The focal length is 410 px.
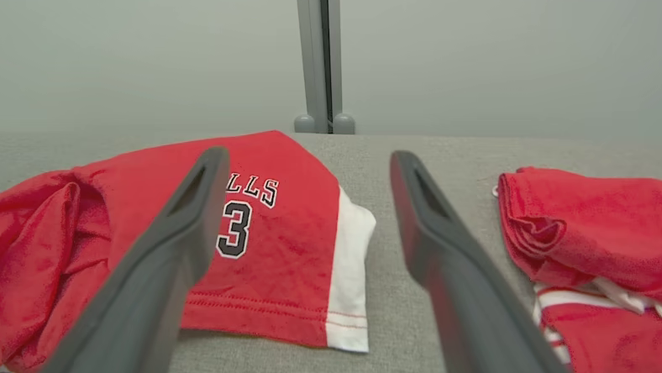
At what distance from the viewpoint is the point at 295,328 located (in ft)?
0.743

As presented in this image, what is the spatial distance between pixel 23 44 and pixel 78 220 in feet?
2.251

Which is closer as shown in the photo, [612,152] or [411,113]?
[612,152]

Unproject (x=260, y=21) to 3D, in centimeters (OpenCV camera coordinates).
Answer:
(-11.4, -26.5, 62.9)

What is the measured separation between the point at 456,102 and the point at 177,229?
656mm

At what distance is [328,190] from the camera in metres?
0.246

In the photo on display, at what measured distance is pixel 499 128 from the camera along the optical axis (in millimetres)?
690

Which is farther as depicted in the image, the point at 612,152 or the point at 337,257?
the point at 612,152

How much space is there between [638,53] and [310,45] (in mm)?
488

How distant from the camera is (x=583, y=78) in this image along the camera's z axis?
2.038ft

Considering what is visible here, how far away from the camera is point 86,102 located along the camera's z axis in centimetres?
76.5

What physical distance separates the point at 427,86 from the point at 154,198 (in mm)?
533

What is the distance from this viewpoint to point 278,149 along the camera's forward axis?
0.275m

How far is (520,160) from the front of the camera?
377 millimetres

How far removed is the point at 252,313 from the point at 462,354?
17.7cm

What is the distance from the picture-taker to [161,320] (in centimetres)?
6.8

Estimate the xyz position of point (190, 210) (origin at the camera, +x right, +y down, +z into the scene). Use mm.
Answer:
(-29, 5, 84)

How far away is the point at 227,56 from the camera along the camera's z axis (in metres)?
0.671

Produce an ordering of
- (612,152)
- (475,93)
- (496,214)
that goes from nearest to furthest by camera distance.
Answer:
(496,214) → (612,152) → (475,93)

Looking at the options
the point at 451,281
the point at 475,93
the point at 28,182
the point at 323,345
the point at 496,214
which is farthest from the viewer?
the point at 475,93

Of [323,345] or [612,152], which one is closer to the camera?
[323,345]

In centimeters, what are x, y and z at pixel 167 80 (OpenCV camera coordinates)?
(-29.7, -19.2, 71.2)

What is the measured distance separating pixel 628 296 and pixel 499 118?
0.498m
